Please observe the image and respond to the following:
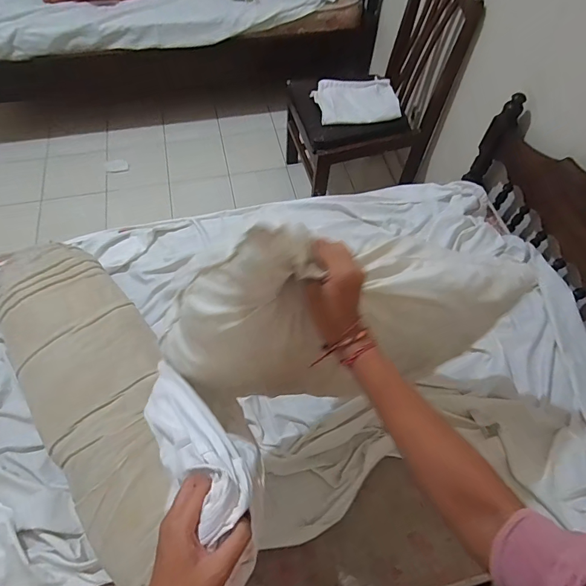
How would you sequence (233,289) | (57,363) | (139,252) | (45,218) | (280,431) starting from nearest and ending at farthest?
(233,289) < (57,363) < (280,431) < (139,252) < (45,218)

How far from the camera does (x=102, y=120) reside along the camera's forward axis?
6.959 feet

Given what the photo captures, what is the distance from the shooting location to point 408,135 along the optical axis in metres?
1.707

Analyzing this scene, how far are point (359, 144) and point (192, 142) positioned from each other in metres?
1.015

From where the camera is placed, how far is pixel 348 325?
0.416m

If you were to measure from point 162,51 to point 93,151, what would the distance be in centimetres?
61.8

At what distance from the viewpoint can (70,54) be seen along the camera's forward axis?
180.4 cm

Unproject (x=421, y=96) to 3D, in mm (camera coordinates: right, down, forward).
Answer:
(535, -818, 1649)

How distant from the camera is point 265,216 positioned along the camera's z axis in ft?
3.851

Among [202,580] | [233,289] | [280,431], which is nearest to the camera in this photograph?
[202,580]

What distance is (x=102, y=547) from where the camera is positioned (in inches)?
27.20

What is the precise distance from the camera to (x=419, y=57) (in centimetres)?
157.9

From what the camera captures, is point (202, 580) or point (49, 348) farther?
point (49, 348)

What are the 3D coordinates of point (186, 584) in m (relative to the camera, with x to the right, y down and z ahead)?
(-0.084, 0.232, 0.315)

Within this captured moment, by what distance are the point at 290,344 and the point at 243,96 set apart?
6.846 ft

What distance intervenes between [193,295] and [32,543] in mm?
669

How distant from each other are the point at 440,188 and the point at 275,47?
1306 mm

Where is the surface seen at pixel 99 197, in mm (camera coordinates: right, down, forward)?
(-945, -467, 1929)

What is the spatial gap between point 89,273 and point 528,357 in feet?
3.547

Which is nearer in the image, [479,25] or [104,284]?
[104,284]

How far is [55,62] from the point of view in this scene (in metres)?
1.811

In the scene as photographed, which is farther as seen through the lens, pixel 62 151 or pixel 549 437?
pixel 62 151

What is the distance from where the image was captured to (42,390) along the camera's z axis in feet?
2.617
